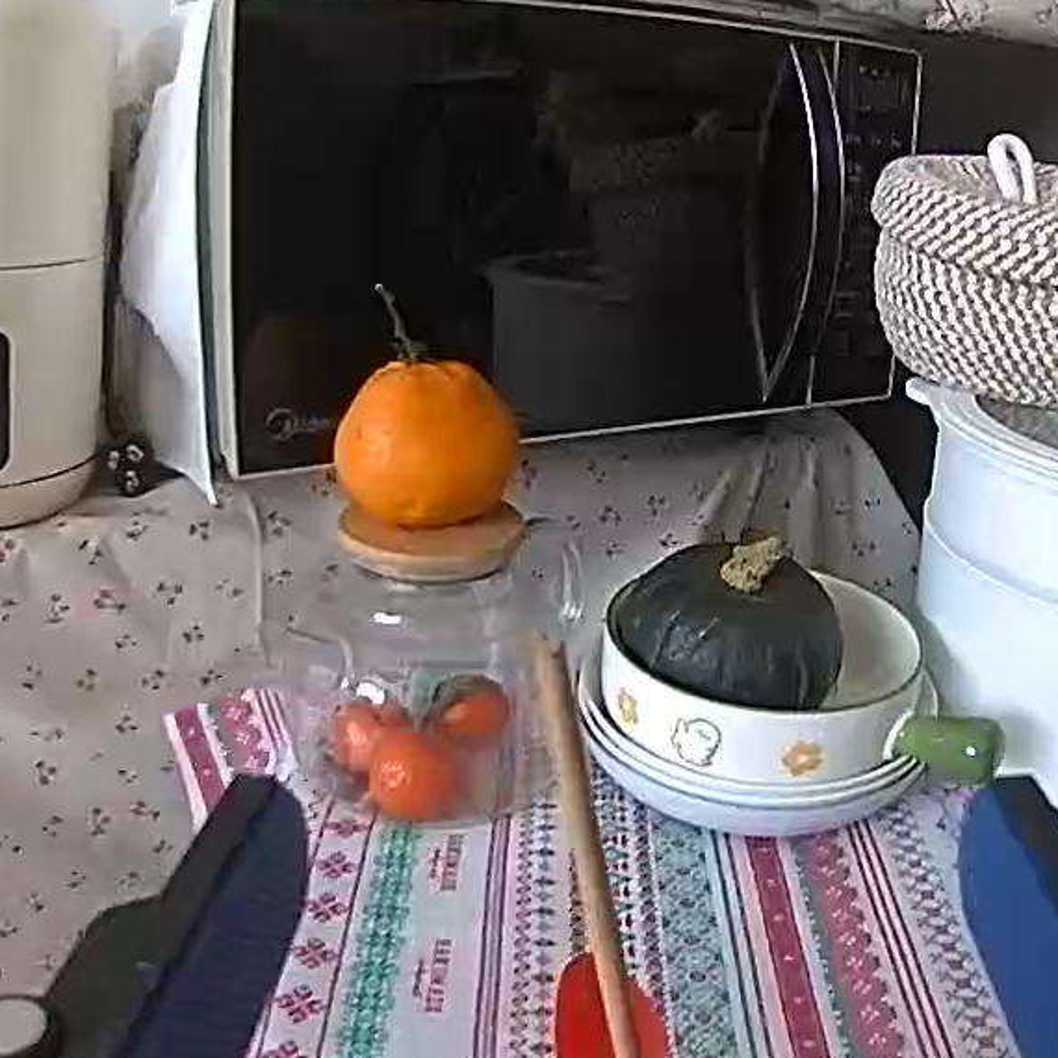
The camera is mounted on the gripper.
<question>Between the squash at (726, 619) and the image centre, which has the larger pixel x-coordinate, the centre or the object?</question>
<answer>the object</answer>
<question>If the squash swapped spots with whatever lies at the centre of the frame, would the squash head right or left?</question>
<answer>left</answer>
